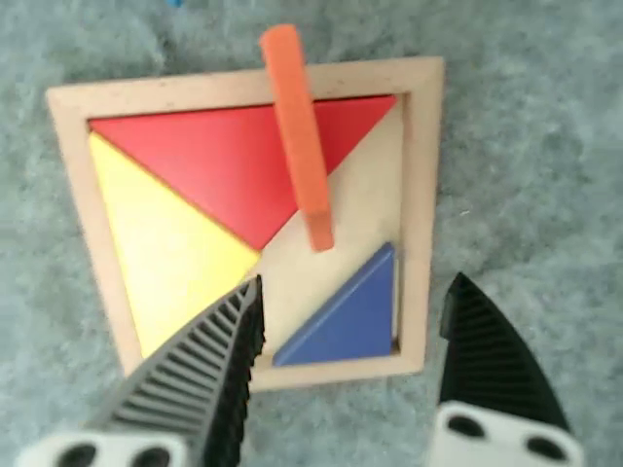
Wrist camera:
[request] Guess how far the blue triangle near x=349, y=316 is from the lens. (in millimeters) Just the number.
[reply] 172
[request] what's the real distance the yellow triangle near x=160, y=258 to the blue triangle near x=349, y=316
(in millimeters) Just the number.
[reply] 74
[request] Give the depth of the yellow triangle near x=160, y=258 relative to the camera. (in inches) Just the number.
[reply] 6.2
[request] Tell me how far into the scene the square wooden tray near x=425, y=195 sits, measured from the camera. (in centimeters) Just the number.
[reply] 15.6
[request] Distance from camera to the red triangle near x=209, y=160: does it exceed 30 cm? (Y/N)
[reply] N
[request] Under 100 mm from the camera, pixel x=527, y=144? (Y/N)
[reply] N
